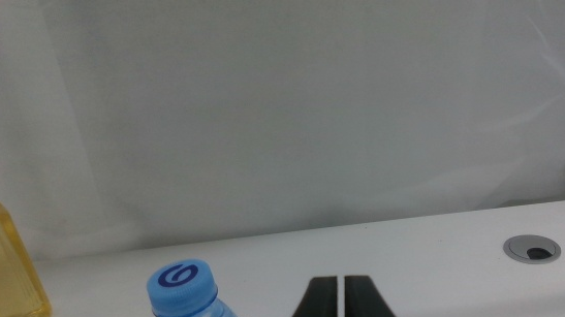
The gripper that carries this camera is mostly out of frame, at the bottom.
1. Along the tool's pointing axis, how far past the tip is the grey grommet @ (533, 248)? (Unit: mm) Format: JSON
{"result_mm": 341}
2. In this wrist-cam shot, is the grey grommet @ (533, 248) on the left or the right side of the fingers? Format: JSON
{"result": "right"}
